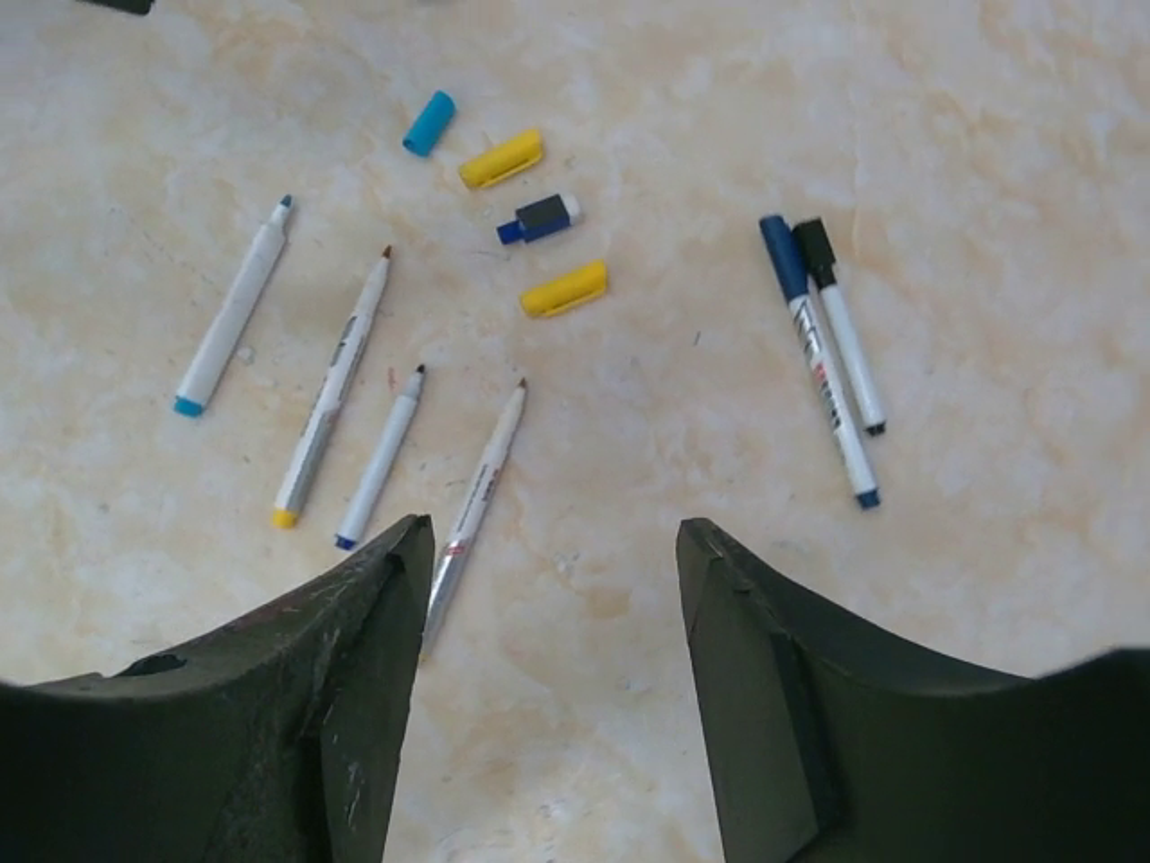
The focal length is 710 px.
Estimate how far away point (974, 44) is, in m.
0.359
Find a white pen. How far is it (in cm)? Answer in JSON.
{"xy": [225, 331], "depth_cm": 31.2}
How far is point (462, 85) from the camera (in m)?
0.346
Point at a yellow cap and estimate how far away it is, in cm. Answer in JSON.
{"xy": [513, 157], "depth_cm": 33.0}
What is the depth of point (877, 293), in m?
0.334
